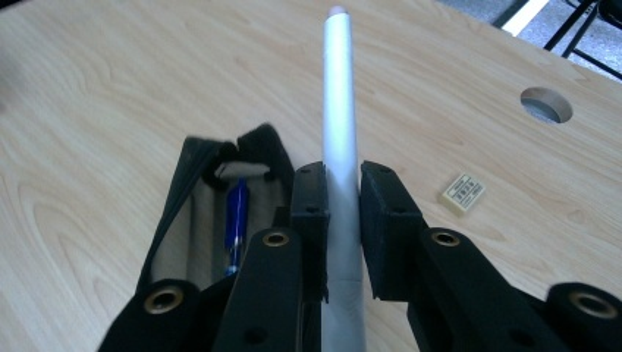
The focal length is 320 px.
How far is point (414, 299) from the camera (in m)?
0.076
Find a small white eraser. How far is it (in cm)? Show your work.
Location: (461, 192)
Endpoints: (452, 182), (473, 202)
Span in the image = √((473 − 452)² + (202 − 182)²) = 29 px
Real span ≈ 2.2 cm
Depth = focal length × real span ÷ span in the image = 320 × 2.2 ÷ 29 = 24.3 cm
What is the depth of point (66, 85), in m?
0.321
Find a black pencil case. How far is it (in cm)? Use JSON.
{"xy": [214, 213], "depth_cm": 25.3}
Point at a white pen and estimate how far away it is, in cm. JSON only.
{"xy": [341, 123], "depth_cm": 12.4}
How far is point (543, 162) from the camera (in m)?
0.286
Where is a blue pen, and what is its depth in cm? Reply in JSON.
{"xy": [236, 223], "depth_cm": 24.5}
